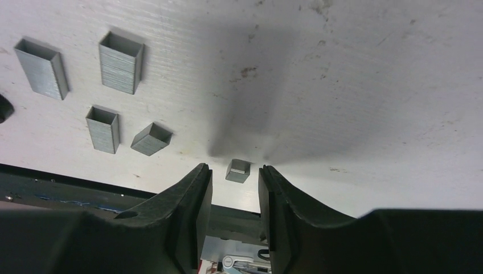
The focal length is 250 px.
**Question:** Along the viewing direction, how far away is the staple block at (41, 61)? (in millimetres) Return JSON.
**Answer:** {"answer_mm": 94}

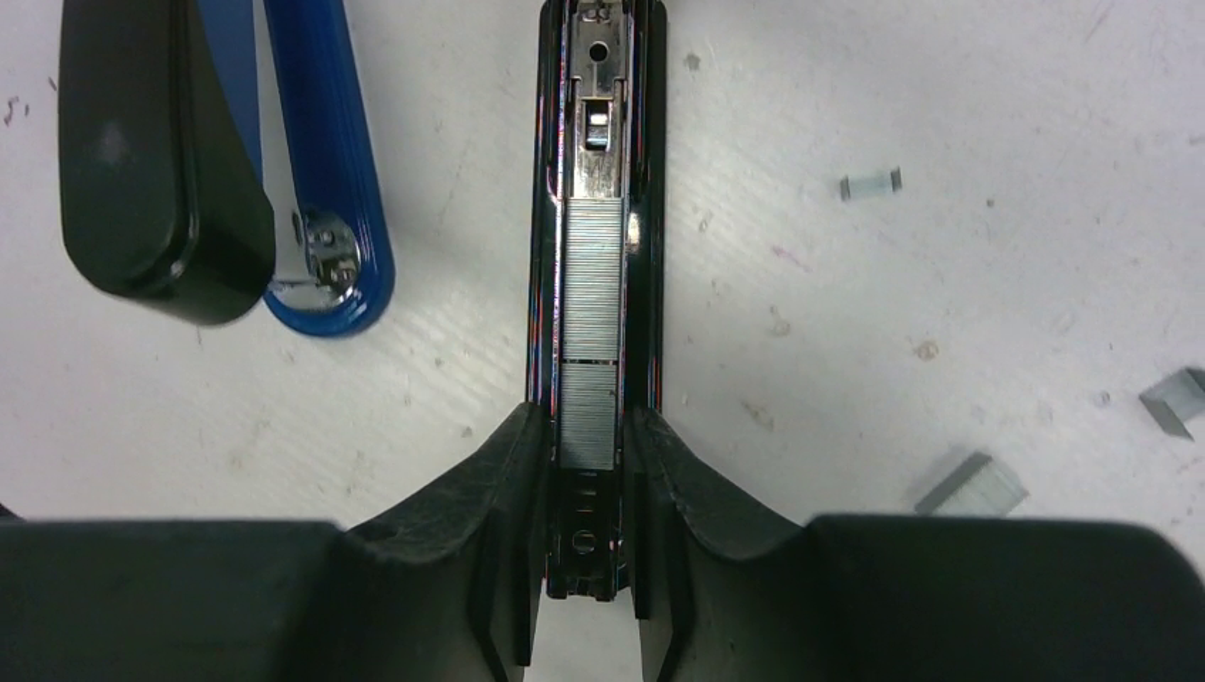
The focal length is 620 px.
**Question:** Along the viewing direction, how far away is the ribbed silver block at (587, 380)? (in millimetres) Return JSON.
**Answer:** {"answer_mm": 139}

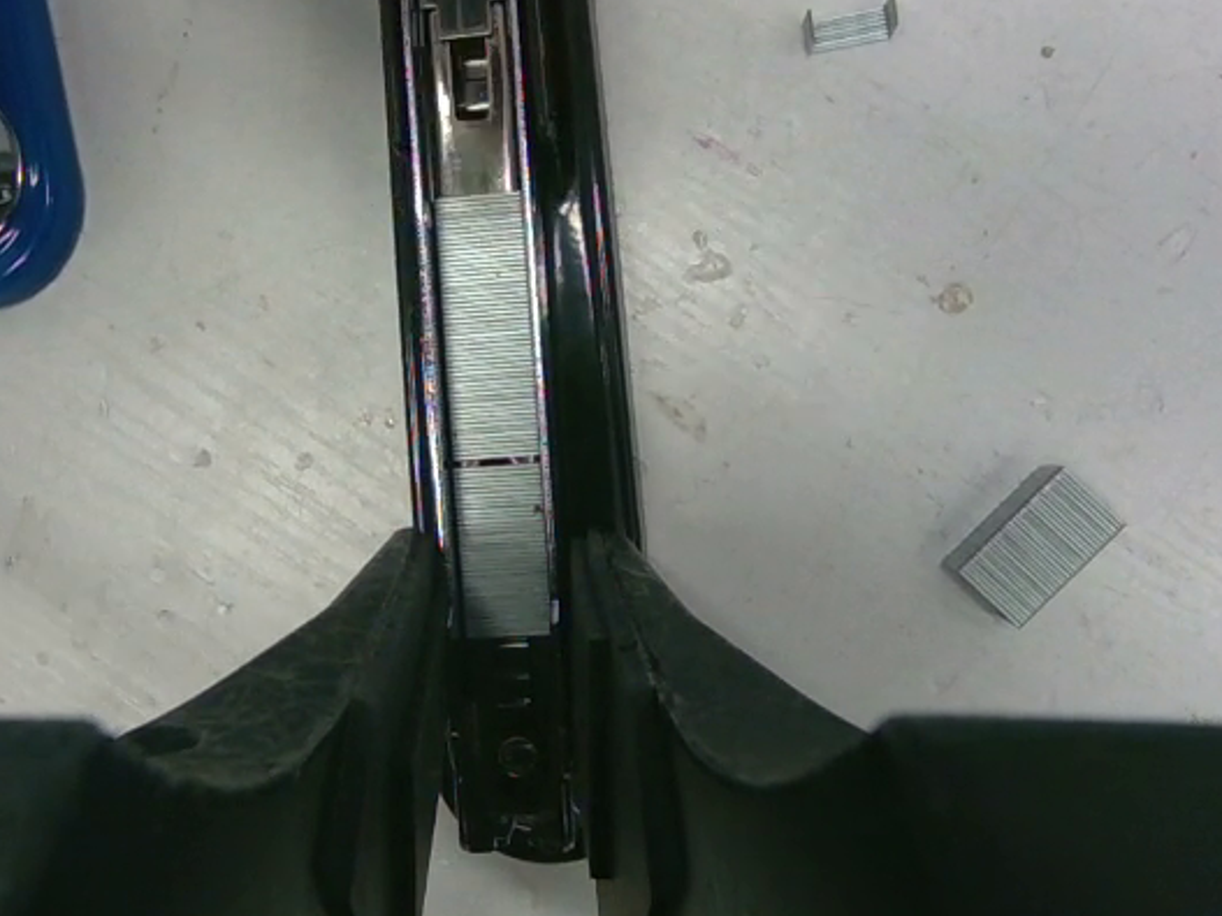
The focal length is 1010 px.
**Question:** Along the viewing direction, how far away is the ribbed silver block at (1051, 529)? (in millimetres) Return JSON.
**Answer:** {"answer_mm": 145}

